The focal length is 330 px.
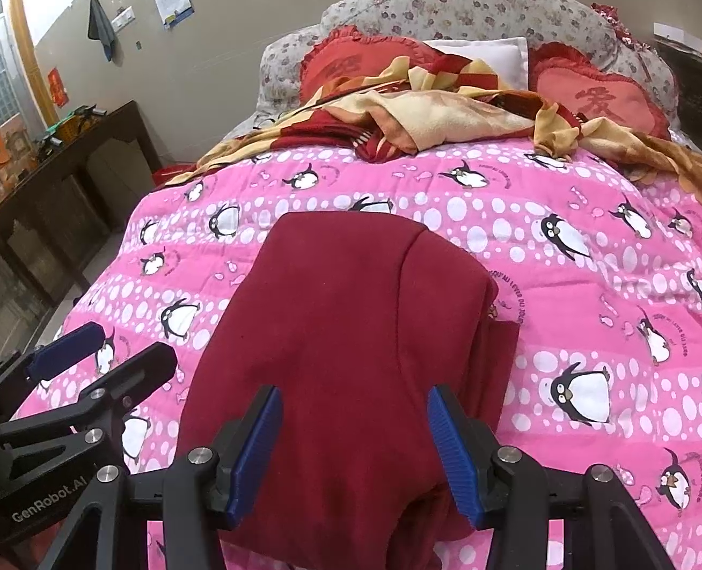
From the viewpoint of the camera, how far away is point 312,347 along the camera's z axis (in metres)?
0.192

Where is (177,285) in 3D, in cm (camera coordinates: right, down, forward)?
(-20.4, -0.2, 35.3)

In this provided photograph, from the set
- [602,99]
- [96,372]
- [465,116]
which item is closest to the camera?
[96,372]

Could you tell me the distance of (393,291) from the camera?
201 millimetres

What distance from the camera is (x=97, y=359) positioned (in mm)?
297

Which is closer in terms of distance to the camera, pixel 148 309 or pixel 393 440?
pixel 393 440

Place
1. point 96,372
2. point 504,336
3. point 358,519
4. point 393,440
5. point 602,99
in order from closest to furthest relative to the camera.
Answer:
point 358,519
point 393,440
point 504,336
point 96,372
point 602,99

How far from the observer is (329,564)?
0.337ft

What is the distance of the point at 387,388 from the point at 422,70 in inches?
20.63

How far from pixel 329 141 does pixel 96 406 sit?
41.3 cm

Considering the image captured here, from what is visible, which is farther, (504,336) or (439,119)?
(439,119)

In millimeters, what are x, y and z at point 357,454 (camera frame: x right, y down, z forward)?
(3, 80, 142)

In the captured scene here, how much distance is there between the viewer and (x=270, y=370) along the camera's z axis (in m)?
0.184

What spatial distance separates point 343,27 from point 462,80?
0.531 m

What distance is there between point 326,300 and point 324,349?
35 millimetres

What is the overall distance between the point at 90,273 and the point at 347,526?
229.4 centimetres

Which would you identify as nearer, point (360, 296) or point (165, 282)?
point (360, 296)

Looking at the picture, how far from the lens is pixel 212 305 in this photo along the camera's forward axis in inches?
12.93

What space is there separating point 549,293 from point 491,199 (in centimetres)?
10.0

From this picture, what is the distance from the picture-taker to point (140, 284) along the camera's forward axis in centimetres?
35.9

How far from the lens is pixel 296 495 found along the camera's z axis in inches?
5.17

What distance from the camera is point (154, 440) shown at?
9.10 inches

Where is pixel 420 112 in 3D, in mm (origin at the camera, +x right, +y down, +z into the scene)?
(83, -210, 356)
